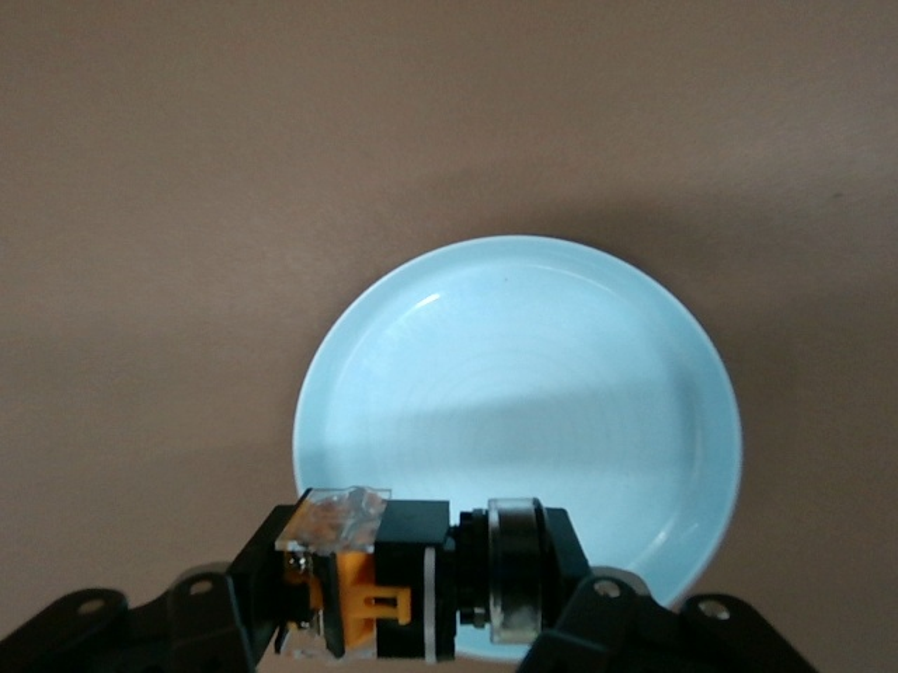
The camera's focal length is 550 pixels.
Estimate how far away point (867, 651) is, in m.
0.253
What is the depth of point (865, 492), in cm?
24.2
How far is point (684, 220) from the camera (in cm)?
22.8
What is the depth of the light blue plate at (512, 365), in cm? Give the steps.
Actual size ≈ 17.7 cm
Edge pixels: (330, 331), (740, 461)
Apparent size = √((740 - 330)² + (461 - 331)²) = 430 px
Distance from the camera = focal length · actual size / apparent size = 550 · 17.7 / 430 = 22.6 cm
